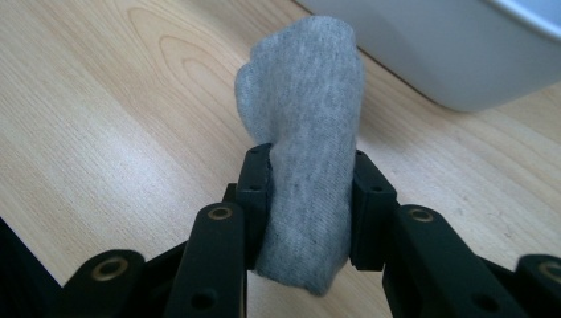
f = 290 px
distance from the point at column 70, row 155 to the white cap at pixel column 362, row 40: White cap not visible.
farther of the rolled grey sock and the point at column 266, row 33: The point at column 266, row 33.
